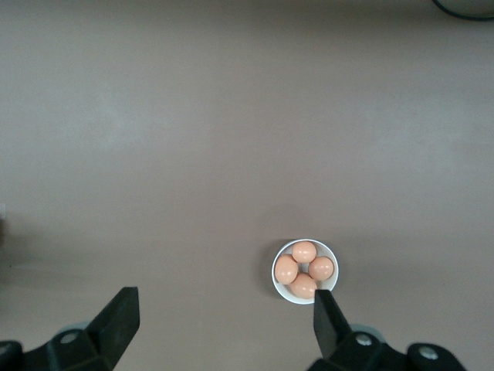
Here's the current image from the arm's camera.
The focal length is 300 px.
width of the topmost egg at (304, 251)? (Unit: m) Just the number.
0.043

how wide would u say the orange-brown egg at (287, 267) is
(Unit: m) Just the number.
0.041

